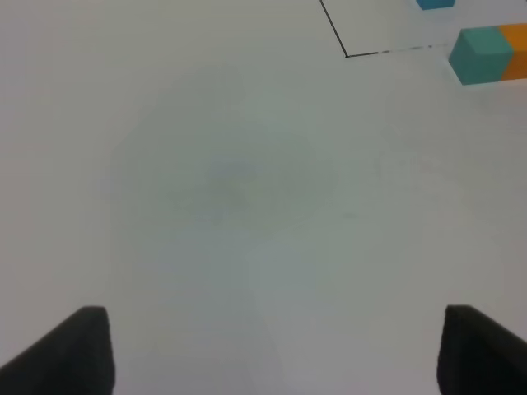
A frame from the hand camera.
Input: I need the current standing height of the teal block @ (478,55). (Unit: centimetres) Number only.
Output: 4.1
